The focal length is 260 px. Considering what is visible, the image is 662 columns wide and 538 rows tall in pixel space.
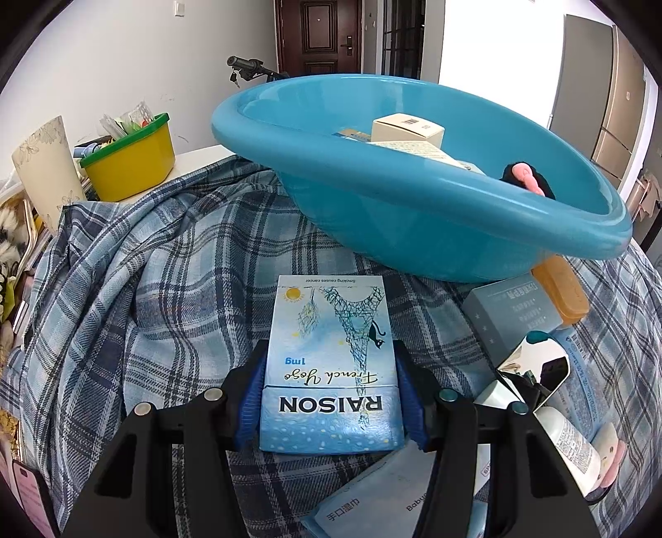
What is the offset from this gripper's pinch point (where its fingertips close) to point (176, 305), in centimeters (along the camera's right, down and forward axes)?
(-9.3, -1.9, 0.3)

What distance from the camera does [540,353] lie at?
0.09 metres

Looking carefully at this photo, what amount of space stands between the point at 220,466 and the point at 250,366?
0.05 metres

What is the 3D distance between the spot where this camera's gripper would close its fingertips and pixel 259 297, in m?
0.05

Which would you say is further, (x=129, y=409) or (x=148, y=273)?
(x=148, y=273)

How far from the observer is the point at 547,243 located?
0.06 metres

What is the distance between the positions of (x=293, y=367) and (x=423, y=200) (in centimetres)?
8.1

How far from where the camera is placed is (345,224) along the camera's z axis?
131 millimetres

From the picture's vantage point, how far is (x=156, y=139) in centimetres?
23.3

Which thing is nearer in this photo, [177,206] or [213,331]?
[213,331]

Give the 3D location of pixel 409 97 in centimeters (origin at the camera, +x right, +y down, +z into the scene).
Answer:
(10.7, -24.7, 26.8)

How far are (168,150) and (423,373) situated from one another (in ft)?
1.28

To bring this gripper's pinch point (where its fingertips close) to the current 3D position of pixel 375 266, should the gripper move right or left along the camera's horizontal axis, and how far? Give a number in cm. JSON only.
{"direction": "right", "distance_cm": 3.0}

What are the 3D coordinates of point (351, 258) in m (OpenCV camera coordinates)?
(0.014, -0.014, 0.172)

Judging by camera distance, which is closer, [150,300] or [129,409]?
[129,409]

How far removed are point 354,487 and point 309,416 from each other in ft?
0.11

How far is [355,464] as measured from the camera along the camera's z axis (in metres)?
0.09

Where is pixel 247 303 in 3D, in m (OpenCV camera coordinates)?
(-0.050, 0.014, 0.148)

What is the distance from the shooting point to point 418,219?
0.10 metres

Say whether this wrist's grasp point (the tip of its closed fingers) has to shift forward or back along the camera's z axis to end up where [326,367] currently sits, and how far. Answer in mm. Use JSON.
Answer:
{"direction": "back", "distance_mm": 29}

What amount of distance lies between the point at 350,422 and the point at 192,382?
3.23 inches

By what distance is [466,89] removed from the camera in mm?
1003

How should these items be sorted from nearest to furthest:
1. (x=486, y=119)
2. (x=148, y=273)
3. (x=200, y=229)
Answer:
(x=148, y=273) < (x=200, y=229) < (x=486, y=119)

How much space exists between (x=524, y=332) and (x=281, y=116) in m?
0.26

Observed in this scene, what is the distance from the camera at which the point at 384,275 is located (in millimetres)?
160

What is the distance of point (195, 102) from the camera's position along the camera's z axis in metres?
0.89

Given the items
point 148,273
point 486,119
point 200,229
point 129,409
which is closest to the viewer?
point 129,409
